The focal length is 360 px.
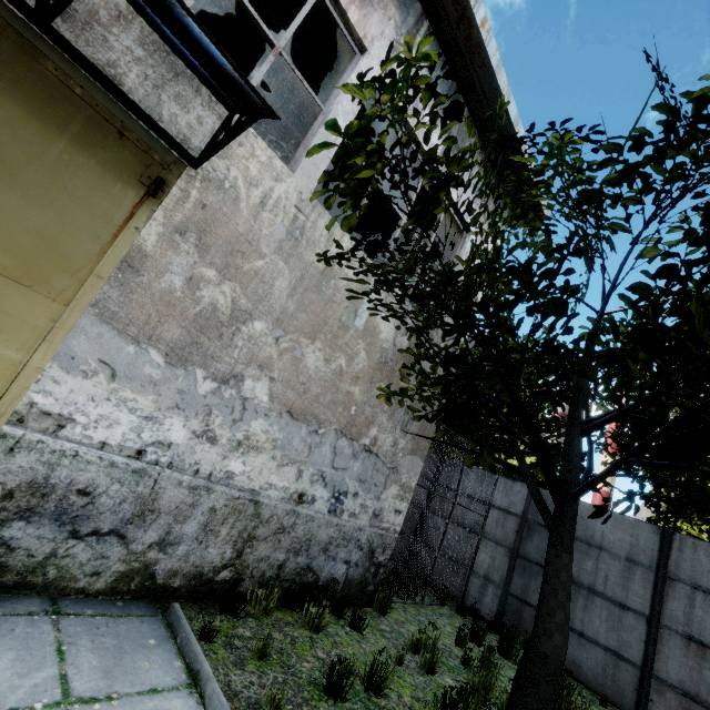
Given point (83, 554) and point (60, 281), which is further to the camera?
point (83, 554)

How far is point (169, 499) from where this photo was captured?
13.3ft

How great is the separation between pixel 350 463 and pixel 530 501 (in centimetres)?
659

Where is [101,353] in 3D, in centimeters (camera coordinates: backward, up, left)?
(-350, 2, 250)

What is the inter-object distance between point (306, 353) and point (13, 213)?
10.9ft

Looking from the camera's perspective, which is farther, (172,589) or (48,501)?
(172,589)

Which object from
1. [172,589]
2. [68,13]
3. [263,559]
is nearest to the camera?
[68,13]

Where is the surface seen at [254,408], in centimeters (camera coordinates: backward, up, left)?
(-471, -71, 133)

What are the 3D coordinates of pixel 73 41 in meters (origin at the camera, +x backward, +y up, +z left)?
(-3.18, 2.80, 2.52)

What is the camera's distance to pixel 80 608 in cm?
340

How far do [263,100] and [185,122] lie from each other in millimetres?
1694

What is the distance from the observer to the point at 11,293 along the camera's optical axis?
301 centimetres

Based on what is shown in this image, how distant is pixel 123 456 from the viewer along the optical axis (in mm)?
3707

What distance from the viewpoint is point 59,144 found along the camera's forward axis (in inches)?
124

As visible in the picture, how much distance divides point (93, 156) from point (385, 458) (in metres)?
5.89

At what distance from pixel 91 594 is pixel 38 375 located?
2.29 metres

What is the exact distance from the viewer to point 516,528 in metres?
9.83

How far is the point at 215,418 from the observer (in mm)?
4352

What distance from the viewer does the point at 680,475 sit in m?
2.94

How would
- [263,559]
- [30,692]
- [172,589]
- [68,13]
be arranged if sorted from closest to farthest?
[30,692] → [68,13] → [172,589] → [263,559]

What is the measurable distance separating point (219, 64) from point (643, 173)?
3.84 metres

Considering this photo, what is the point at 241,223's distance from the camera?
4.38 m

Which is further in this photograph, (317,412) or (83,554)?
(317,412)
